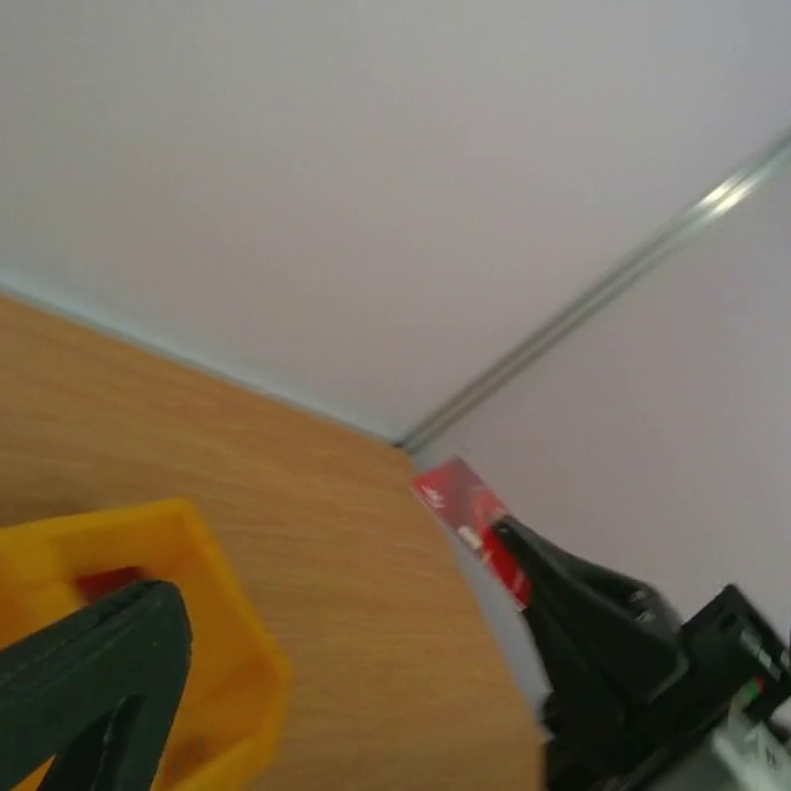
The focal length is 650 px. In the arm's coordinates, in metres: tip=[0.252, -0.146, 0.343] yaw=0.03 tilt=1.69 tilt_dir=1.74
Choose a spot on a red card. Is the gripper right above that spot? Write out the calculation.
Red card: at (454, 494)
Where the gripper would land: left of the image
Error right in the image: about 0.025 m
Error up in the image: about 0.143 m
Image right, in the arm's axes = (cos(yaw), sin(yaw)) = (cos(0.03), sin(0.03)) = (1.000, 0.030)
Image up, in the arm's axes = (-sin(yaw), cos(yaw)) = (-0.030, 1.000)
Move = error right * image right + error up * image up = 0.025 * (1.000, 0.030) + 0.143 * (-0.030, 1.000) = (0.021, 0.144) m
Target = tip + move = (0.252, -0.146) + (0.021, 0.144) = (0.273, -0.002) m
Distance to move = sqrt(0.021^2 + 0.144^2) = 0.146 m
Lined up (within 0.02 m)? 0.146 >= 0.02, so no
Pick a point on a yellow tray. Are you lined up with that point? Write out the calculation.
Yellow tray: at (177, 552)
Where the gripper would land: left of the image
Error right in the image: about -0.013 m, ignoring height (the point only appears right of the landing spot because of the viewpoint)
Error up in the image: about 0.302 m
Image right, in the arm's axes = (cos(yaw), sin(yaw)) = (cos(0.03), sin(0.03)) = (1.000, 0.030)
Image up, in the arm's axes = (-sin(yaw), cos(yaw)) = (-0.030, 1.000)
Move = error right * image right + error up * image up = -0.013 * (1.000, 0.030) + 0.302 * (-0.030, 1.000) = (-0.022, 0.302) m
Target = tip + move = (0.252, -0.146) + (-0.022, 0.302) = (0.230, 0.156) m
Distance to move = sqrt((-0.022)^2 + 0.302^2) = 0.303 m
Lined up (within 0.02 m)? 0.303 >= 0.02, so no
